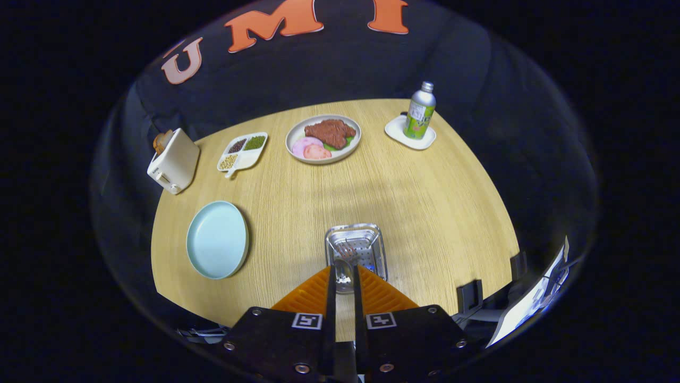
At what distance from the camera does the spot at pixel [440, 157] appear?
41.2 centimeters

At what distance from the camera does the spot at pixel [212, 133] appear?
67.4 centimeters

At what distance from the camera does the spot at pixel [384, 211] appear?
34.4 centimeters

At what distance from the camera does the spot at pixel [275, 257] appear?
31.1 centimeters

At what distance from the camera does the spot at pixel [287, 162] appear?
43.3 centimeters

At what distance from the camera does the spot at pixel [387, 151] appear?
42.8 centimeters

